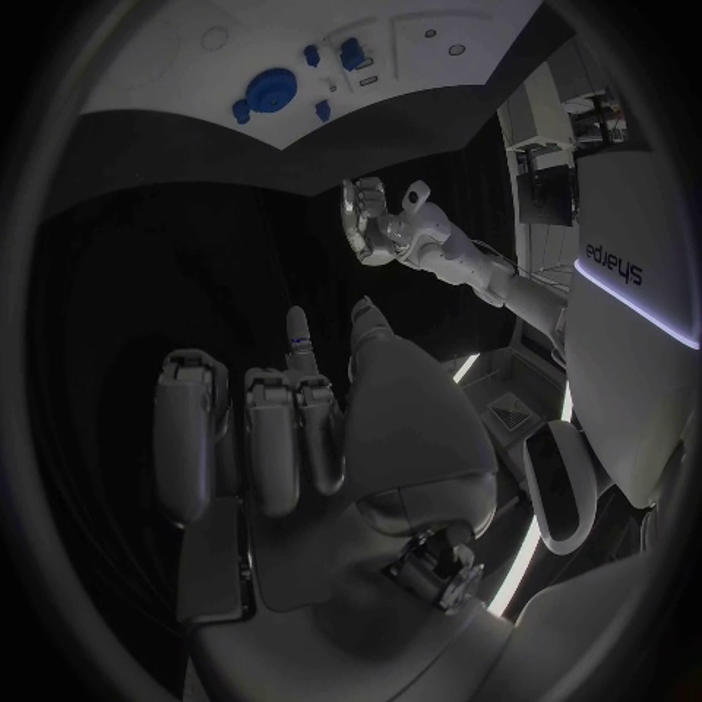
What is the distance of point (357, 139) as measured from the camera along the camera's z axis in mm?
351

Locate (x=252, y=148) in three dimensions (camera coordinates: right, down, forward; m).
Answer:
(-0.162, -0.277, 0.246)

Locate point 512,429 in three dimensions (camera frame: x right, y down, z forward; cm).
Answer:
(211.2, 81.5, 189.2)

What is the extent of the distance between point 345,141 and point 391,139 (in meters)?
0.128

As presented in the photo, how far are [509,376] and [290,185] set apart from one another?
354.1 cm

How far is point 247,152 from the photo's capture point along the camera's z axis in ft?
0.829

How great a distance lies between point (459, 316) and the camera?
1.224m

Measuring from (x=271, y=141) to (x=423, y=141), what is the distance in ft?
1.366

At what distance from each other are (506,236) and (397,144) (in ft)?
3.969

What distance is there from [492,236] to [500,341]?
2.173ft

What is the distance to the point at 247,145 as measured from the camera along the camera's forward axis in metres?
0.232

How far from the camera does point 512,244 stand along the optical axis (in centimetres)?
105.1

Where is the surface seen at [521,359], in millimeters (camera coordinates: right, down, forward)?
(2771, 124, 2384)

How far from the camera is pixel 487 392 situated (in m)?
2.397

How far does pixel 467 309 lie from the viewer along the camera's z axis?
119.7cm

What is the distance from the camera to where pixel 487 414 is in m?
2.196

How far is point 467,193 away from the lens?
1006mm
